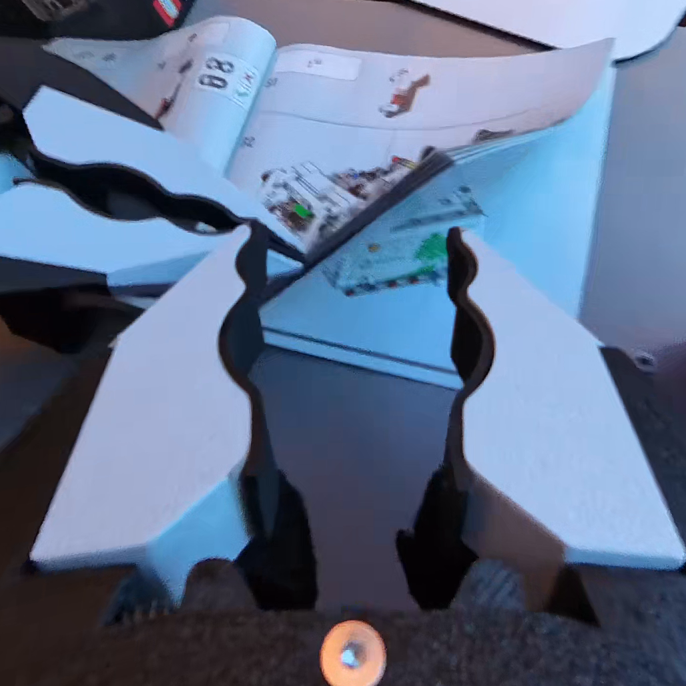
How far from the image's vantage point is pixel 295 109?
293 millimetres

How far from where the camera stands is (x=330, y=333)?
254 mm

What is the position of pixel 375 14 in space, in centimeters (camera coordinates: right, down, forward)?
(2.0, -20.0, 30.2)

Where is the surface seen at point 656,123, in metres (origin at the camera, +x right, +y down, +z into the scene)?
(0.149, -0.106, 0.239)

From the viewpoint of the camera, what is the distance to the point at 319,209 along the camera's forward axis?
0.895 feet

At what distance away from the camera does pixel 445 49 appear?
0.926ft

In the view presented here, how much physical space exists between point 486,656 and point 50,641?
43mm

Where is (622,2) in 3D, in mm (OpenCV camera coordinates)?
(146, -179, 256)

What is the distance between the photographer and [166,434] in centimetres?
8.0

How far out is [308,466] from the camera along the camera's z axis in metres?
0.242

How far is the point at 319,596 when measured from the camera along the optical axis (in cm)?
22.7

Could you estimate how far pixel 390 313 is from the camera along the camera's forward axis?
249 millimetres

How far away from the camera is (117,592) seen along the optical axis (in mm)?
63
